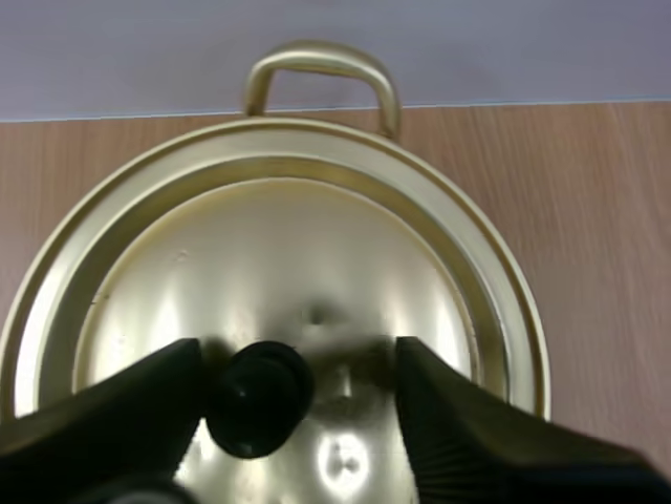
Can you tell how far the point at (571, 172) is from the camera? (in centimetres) 21.4
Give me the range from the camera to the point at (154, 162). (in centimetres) 13.4
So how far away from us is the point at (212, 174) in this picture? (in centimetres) 13.7
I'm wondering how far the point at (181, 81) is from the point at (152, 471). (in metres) 0.176
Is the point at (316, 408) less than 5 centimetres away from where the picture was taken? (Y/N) N
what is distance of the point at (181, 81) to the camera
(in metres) 0.202
